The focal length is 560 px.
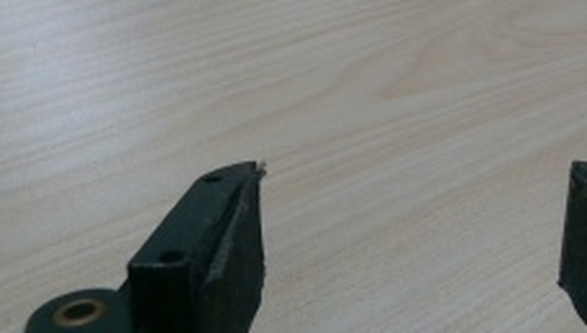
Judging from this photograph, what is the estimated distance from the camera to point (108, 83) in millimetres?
223

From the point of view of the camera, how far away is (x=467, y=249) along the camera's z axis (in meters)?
0.165

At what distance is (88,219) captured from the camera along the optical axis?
0.577ft

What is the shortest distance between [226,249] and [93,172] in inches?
4.80

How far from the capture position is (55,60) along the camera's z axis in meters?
0.234

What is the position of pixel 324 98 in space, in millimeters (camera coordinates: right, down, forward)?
(13, -26, 217)

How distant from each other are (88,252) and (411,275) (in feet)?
0.303

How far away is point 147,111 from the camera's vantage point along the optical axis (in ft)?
0.692

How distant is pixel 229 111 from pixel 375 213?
0.070 meters

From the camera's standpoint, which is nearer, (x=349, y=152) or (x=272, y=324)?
(x=272, y=324)

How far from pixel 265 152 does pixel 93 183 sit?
0.181 feet

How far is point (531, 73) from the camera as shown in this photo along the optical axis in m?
0.229

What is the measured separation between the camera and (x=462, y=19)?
0.260 m

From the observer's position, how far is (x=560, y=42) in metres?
0.247

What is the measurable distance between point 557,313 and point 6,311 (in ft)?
0.484

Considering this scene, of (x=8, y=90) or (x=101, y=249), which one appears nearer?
(x=101, y=249)

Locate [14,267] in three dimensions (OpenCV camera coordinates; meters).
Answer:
(-0.076, 0.028, 0.164)

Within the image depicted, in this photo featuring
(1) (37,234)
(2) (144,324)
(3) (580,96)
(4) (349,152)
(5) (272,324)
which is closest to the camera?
(2) (144,324)

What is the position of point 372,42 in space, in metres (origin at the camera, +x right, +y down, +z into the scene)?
(0.036, -0.055, 0.245)

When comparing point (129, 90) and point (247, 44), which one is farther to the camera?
point (247, 44)

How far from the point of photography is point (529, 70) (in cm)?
23.0

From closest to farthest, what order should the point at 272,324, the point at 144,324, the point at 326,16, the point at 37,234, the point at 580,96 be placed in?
the point at 144,324, the point at 272,324, the point at 37,234, the point at 580,96, the point at 326,16

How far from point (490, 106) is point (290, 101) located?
7.9cm
